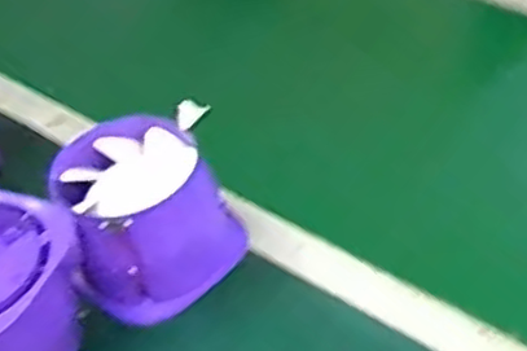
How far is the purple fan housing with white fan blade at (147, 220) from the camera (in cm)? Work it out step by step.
Edge pixels: (88, 128), (191, 305)
Actual span ≈ 16.6 cm
Apparent span = sqrt((191 - 88)^2 + (305 - 128)^2) = 205 px
Focal length ≈ 800 px
Depth = focal length * actual span / apparent span = 800 * 16.6 / 205 = 64.8 cm
